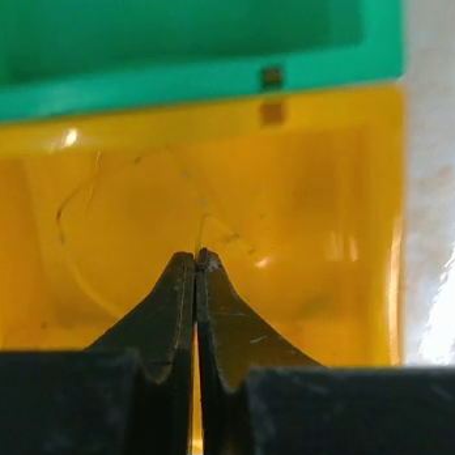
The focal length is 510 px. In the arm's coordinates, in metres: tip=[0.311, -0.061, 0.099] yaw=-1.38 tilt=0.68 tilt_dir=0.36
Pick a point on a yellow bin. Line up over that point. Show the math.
Yellow bin: at (4, 225)
Spot straight below the gripper: (224, 204)
Offset right in the picture ≈ -0.094 m
Offset up in the picture ≈ -0.007 m
Picture right, in the arm's axes = (cos(yaw), sin(yaw)) = (cos(-1.38), sin(-1.38)) = (0.190, -0.982)
Picture up, in the arm's axes = (-sin(yaw), cos(yaw)) = (0.982, 0.190)
Move = offset right × picture right + offset up × picture up = -0.094 × (0.190, -0.982) + (-0.007) × (0.982, 0.190) = (-0.025, 0.091) m
Goal = tip + move = (0.311, -0.061) + (-0.025, 0.091) = (0.286, 0.030) m
Distance to move = √((-0.025)² + 0.091²) = 0.094 m
Lined up already (within 0.02 m)? 0.094 ≥ 0.02, so no
